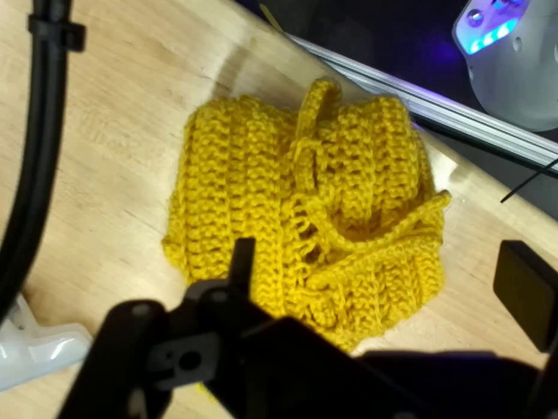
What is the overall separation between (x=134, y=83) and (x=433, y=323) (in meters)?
0.255

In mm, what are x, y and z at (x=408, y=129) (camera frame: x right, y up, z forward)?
(70, 43, 233)

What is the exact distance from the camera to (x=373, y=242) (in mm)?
229

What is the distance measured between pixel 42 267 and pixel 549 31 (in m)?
0.401

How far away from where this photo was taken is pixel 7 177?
29.0 cm

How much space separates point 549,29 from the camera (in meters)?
0.321

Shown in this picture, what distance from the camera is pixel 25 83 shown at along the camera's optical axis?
27.9cm

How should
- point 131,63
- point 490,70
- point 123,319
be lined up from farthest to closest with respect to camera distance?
point 490,70
point 131,63
point 123,319

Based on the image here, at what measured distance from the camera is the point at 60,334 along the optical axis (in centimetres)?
29.5

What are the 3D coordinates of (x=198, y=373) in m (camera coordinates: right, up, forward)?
(-0.021, -0.043, 0.116)

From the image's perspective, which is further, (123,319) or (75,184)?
(75,184)

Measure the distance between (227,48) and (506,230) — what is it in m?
0.219

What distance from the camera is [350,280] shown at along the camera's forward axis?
253mm

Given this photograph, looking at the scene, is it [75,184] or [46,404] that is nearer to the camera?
[75,184]

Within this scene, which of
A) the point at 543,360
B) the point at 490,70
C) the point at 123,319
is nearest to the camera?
the point at 123,319

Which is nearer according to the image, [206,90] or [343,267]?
[343,267]

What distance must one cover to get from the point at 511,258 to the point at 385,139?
10.2 centimetres

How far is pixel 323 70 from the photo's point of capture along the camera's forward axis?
27.4cm

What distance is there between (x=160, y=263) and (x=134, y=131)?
8.8cm

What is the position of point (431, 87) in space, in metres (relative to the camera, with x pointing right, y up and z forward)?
(0.158, 0.125, 0.446)

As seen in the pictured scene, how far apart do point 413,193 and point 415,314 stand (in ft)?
0.356

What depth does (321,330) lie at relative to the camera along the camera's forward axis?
0.849 ft

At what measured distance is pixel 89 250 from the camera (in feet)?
0.980
